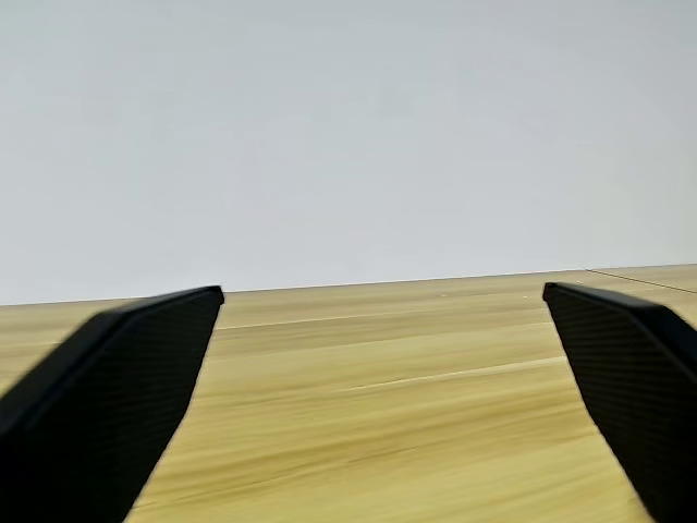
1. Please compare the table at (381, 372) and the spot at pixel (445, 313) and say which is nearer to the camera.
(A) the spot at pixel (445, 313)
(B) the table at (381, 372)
(B) the table at (381, 372)
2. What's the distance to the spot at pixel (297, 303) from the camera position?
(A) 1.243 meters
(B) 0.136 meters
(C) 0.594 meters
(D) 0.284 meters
(C) 0.594 meters
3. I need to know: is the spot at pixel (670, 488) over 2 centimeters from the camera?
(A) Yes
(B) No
(A) Yes
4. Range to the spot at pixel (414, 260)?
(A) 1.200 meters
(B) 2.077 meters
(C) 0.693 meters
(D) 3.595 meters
(C) 0.693 meters
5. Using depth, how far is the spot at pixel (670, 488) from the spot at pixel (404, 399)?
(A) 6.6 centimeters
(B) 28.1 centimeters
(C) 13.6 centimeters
(B) 28.1 centimeters
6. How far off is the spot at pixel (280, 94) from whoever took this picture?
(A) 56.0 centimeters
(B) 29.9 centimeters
(A) 56.0 centimeters
